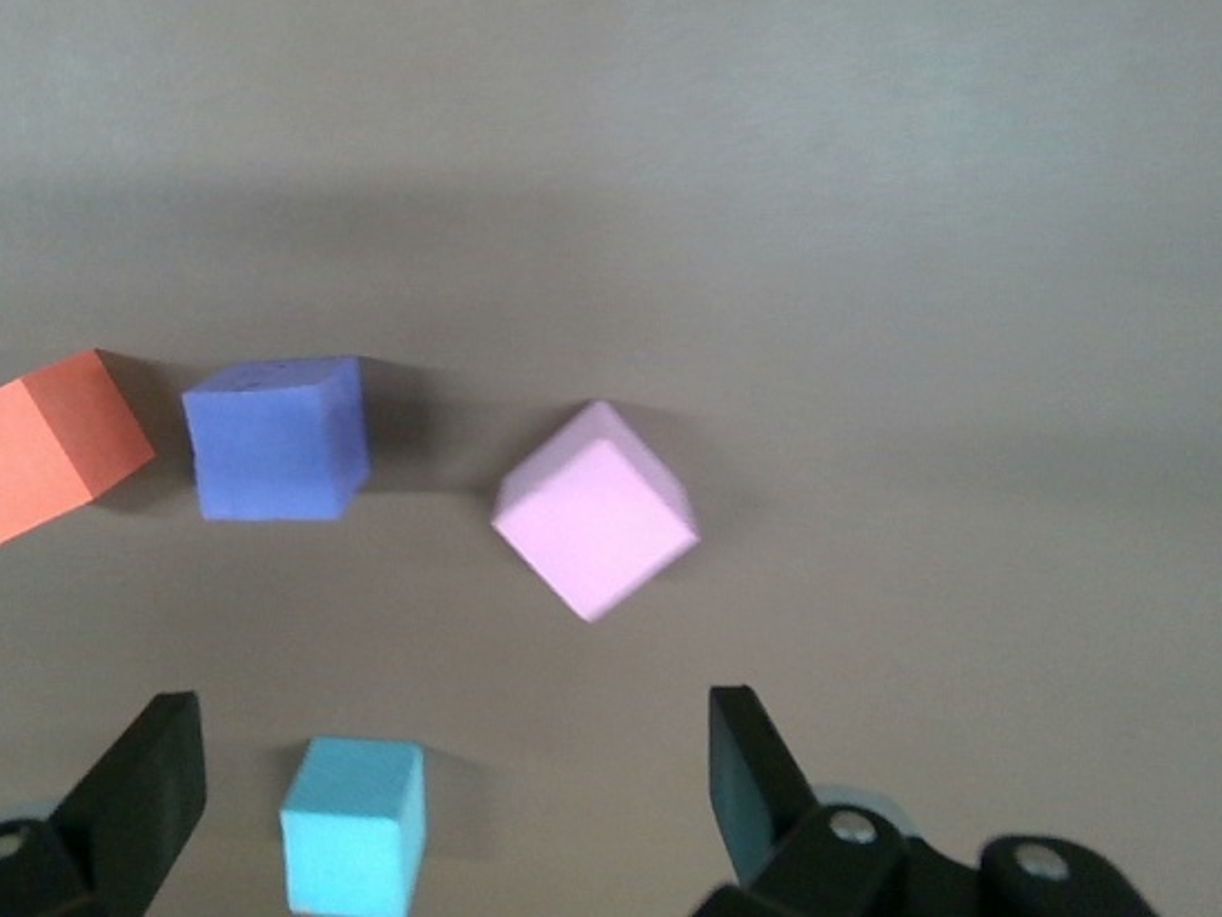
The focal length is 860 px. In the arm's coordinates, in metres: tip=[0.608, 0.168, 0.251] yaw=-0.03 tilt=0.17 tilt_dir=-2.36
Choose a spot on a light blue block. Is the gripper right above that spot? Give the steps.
Light blue block: pixel (355, 826)
Where the gripper would land: (550, 385)
Error right in the image ≈ -0.091 m
Error up in the image ≈ -0.206 m
Image right, in the arm's axes = (cos(yaw), sin(yaw)) = (cos(-0.03), sin(-0.03)) = (1.000, -0.030)
Image up, in the arm's axes = (-sin(yaw), cos(yaw)) = (0.030, 1.000)
Move = error right · image right + error up · image up = -0.091 · (1.000, -0.030) + (-0.206) · (0.030, 1.000) = (-0.097, -0.203) m
New position = tip + move = (0.608, 0.168) + (-0.097, -0.203) = (0.511, -0.035) m
Length of the move = √((-0.097)² + (-0.203)²) = 0.225 m
Lined up (within 0.02 m)? 0.225 ≥ 0.02, so no
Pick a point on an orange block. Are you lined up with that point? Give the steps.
Orange block: pixel (32, 444)
Where the gripper would land: (550, 385)
Error right in the image ≈ -0.224 m
Error up in the image ≈ -0.015 m
Image right, in the arm's axes = (cos(yaw), sin(yaw)) = (cos(-0.03), sin(-0.03)) = (1.000, -0.030)
Image up, in the arm's axes = (-sin(yaw), cos(yaw)) = (0.030, 1.000)
Move = error right · image right + error up · image up = -0.224 · (1.000, -0.030) + (-0.015) · (0.030, 1.000) = (-0.224, -0.008) m
New position = tip + move = (0.608, 0.168) + (-0.224, -0.008) = (0.384, 0.160) m
Length of the move = √((-0.224)² + (-0.008)²) = 0.224 m
Lined up (within 0.02 m)? 0.224 ≥ 0.02, so no
